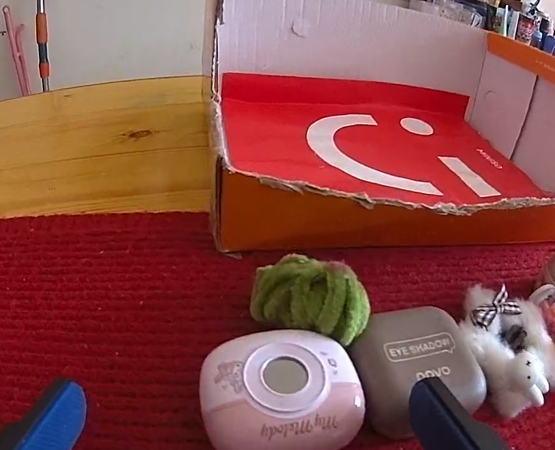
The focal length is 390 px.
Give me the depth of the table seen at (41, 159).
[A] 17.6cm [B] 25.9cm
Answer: B
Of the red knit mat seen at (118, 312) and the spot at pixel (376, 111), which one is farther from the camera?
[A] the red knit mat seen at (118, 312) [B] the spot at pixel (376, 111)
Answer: B
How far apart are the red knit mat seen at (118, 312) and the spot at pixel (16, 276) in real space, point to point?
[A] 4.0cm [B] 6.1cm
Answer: B
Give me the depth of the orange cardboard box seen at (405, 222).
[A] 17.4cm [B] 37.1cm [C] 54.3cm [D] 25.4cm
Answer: A
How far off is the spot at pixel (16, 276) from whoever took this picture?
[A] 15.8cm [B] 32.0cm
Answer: A
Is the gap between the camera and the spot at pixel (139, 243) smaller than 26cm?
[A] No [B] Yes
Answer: B
